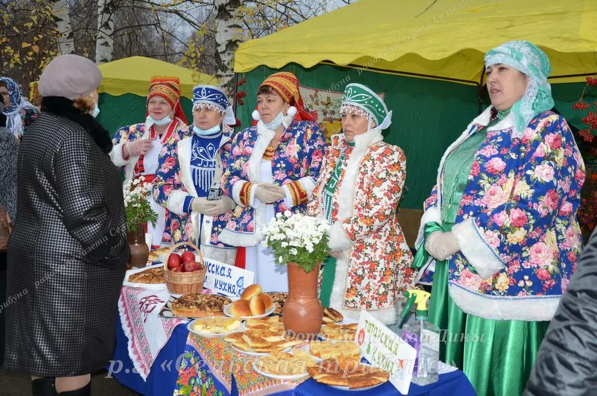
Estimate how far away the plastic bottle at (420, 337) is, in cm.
174.1
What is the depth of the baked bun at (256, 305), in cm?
231.6
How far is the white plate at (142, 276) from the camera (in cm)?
281.4
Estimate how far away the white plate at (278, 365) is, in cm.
171.1
